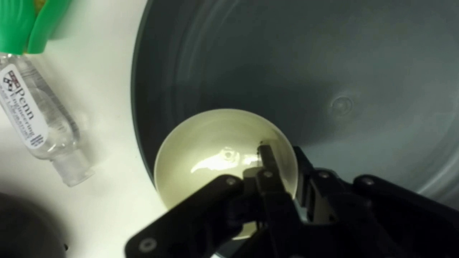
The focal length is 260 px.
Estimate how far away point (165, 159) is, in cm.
15.4
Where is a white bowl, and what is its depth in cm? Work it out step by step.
Pixel: (208, 149)
Edge pixels: (155, 163), (292, 149)
Span in the image = √((292 − 155)² + (163 − 149)²) = 138 px
Physical span ≈ 7.9 cm
Depth = focal length × physical span ÷ span in the image = 260 × 7.9 ÷ 138 = 14.9 cm
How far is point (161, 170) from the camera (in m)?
0.15
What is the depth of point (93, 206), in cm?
21.1
